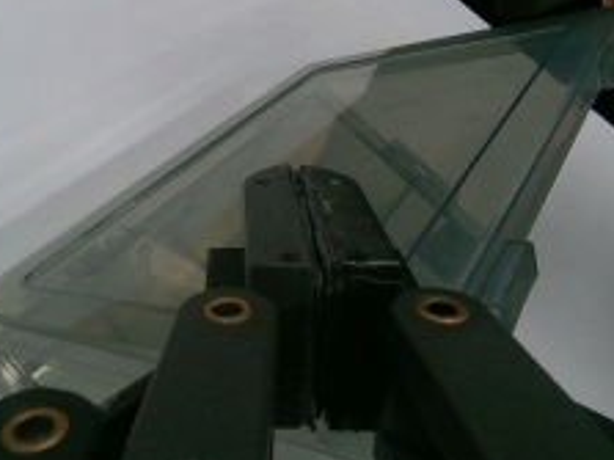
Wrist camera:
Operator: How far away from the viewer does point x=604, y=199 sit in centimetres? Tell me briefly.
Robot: Somewhere near 44.2 centimetres.
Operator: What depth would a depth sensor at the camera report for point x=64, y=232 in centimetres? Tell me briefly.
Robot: Around 22.8 centimetres.
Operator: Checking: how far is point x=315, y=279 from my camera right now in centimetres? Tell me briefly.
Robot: Estimated at 8.4 centimetres.
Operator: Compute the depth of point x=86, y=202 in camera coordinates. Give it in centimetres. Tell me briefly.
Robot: Around 24.6 centimetres.
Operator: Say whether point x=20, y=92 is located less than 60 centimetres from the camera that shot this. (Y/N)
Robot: Y
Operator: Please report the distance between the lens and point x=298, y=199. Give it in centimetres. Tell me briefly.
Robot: Somewhere near 10.6 centimetres.
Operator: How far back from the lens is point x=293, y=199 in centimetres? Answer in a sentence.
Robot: That's 10.5 centimetres.
